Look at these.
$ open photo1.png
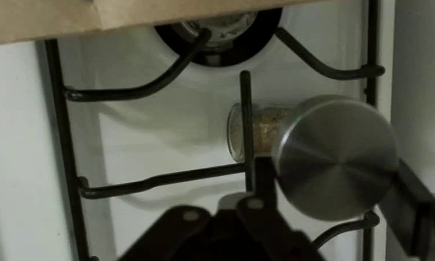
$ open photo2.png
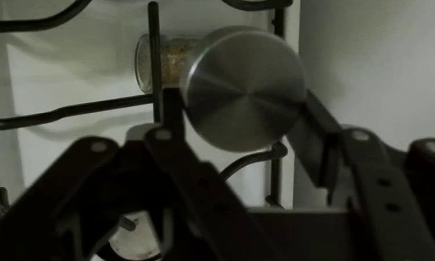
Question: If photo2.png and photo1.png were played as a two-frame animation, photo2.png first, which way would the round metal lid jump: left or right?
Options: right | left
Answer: right

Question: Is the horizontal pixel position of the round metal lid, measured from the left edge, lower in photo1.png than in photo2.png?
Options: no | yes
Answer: no

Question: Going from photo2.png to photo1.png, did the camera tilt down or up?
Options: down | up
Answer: up

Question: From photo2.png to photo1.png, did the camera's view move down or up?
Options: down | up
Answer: up

